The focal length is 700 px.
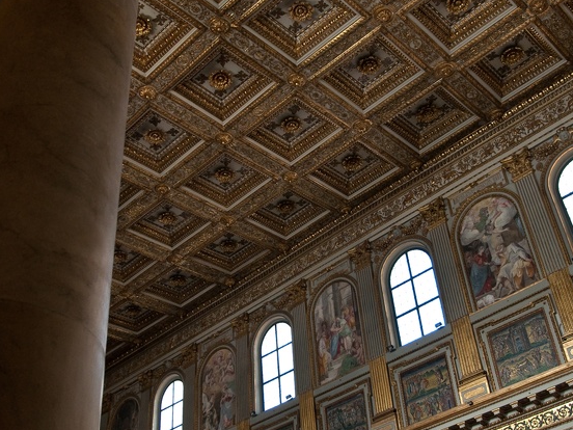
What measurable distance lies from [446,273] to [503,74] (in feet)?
11.7

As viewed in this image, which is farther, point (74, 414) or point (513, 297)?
point (513, 297)

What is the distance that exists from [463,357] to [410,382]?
43.1 inches

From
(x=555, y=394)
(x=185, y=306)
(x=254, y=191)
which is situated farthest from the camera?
(x=185, y=306)

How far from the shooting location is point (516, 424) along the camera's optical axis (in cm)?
986

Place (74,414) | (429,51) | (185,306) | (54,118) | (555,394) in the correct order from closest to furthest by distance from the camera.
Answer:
1. (74,414)
2. (54,118)
3. (555,394)
4. (429,51)
5. (185,306)

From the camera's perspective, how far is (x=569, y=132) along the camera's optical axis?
1136 cm

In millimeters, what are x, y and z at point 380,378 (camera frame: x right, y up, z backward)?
(1612, -2800, -12065)

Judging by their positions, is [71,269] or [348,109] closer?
[71,269]

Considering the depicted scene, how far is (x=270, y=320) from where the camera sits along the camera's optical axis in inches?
587

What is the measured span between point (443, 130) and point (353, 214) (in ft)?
8.38

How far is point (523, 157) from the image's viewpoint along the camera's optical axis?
11.7m

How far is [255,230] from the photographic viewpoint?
1474cm

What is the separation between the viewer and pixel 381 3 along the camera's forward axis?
34.5 ft

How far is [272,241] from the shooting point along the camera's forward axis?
49.3ft

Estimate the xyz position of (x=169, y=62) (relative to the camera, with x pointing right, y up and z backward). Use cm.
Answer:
(-186, 242, -1115)

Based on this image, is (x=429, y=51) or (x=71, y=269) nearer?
(x=71, y=269)

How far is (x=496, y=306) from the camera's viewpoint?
36.0ft

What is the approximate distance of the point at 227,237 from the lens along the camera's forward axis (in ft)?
49.6

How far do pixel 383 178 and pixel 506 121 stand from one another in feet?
8.44

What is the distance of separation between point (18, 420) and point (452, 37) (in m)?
10.5

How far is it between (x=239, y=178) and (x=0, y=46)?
1078 cm

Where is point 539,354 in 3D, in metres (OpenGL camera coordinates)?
(3.65, -2.02, -10.15)
